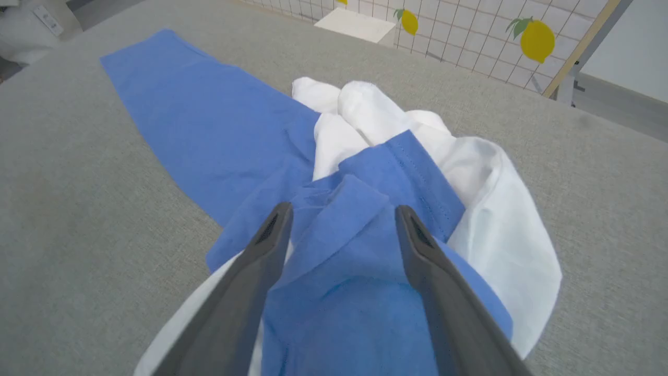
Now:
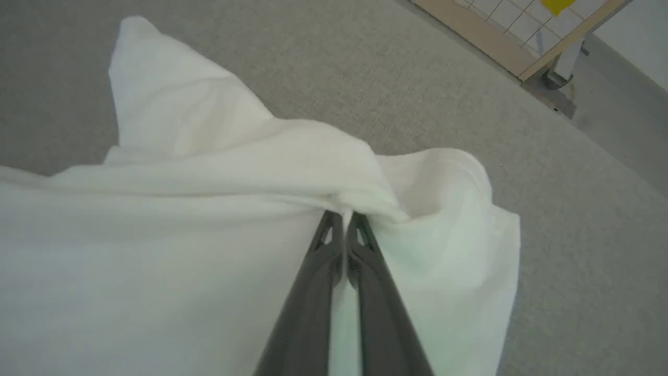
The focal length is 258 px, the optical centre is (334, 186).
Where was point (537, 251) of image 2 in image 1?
[555, 156]
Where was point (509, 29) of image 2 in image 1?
[508, 80]
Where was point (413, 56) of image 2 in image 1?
[444, 73]
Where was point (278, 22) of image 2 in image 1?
[366, 67]
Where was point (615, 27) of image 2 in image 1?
[598, 64]
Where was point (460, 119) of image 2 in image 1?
[481, 98]
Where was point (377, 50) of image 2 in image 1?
[422, 73]
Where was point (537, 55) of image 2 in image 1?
[538, 95]
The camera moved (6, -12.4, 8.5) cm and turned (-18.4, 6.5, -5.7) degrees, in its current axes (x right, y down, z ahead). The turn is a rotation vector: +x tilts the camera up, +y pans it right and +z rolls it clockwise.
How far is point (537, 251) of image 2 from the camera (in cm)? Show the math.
In image 1: (555, 156)
Lens distortion: small
Without the rotation = (555, 156) rotated by (18.4, -6.5, 5.7) degrees = (528, 94)
Parallax in y = 94 - 251 = -157 px
Pixels from centre = 94 - 186 = -92 px
Depth = (focal length × move down - pixels from centre × move ahead) / parallax = (258 × (-12.4) - (-92) × 8.5) / (-157) = (-3199.2 - (-782)) / (-157) = -2417.2 / (-157) = 15.4 cm
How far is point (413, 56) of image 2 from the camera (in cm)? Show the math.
In image 1: (444, 73)
Lens distortion: small
Without the rotation = (444, 73) rotated by (18.4, -6.5, 5.7) degrees = (447, -24)
Parallax in y = -24 - 56 = -80 px
Pixels from centre = -24 - 186 = -210 px
Depth = (focal length × move down - pixels from centre × move ahead) / parallax = (258 × (-12.4) - (-210) × 8.5) / (-80) = (-3199.2 - (-1785)) / (-80) = -1414.2 / (-80) = 17.7 cm
